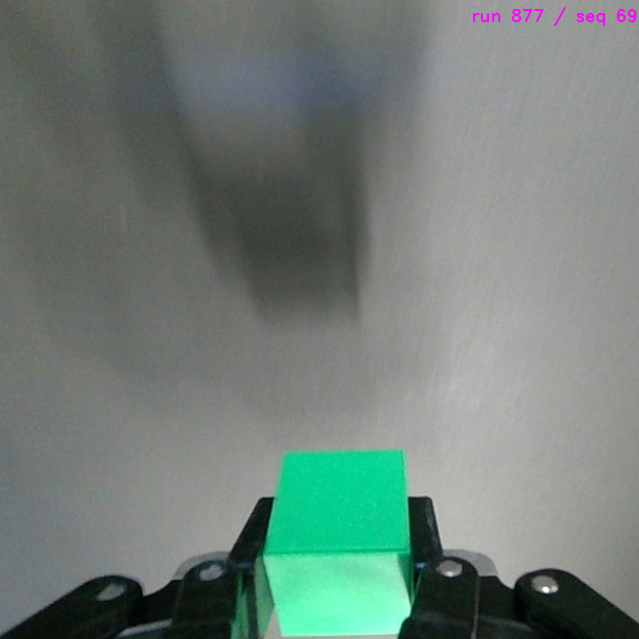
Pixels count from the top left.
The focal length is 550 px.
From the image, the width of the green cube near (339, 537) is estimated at 3.4 cm.
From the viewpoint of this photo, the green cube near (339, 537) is 13.0 cm away.
